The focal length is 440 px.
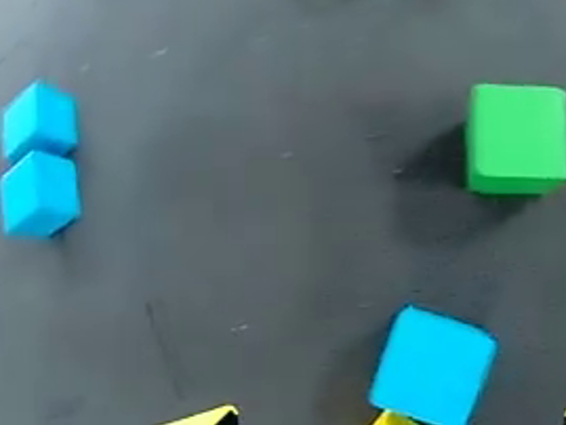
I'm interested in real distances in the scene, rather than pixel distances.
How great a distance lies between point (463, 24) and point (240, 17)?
3.91 inches

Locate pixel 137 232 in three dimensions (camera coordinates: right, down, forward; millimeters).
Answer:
(-66, 8, 193)

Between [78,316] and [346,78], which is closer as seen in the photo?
[346,78]

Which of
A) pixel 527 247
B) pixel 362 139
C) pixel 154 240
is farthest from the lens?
pixel 154 240

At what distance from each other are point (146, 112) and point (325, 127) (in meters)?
0.09

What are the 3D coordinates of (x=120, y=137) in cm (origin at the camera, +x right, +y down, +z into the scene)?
(-8.0, -3.7, 20.5)

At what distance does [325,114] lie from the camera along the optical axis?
170 millimetres

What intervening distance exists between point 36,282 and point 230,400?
0.427 feet

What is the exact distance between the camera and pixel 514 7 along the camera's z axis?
15.1cm

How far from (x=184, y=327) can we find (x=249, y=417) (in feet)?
0.15

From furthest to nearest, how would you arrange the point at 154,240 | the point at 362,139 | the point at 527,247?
1. the point at 154,240
2. the point at 362,139
3. the point at 527,247

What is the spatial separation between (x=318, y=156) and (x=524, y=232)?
0.267 feet

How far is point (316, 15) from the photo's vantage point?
180mm

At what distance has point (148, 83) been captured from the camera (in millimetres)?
205

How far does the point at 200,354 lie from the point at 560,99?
0.16 metres

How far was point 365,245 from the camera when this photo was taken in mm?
157

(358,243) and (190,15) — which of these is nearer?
(358,243)

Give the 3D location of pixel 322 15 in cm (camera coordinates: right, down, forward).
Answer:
(1.3, -8.5, 17.9)

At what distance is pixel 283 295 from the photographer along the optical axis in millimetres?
165

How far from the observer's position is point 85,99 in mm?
220

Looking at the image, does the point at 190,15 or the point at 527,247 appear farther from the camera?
the point at 190,15

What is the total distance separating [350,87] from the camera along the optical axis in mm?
169

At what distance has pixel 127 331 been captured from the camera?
0.617 ft
